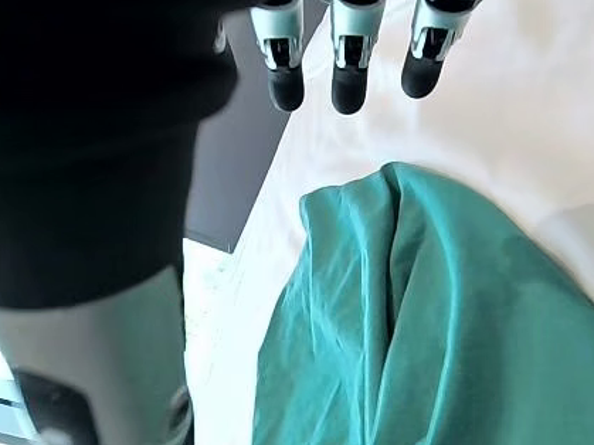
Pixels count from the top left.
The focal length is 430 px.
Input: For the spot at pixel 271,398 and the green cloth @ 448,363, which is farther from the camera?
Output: the spot at pixel 271,398
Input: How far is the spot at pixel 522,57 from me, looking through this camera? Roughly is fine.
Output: ~22 cm
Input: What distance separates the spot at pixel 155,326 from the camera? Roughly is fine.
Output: ~6 cm
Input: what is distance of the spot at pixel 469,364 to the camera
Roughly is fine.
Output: ~15 cm
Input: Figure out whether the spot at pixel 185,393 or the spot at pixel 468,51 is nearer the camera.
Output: the spot at pixel 185,393
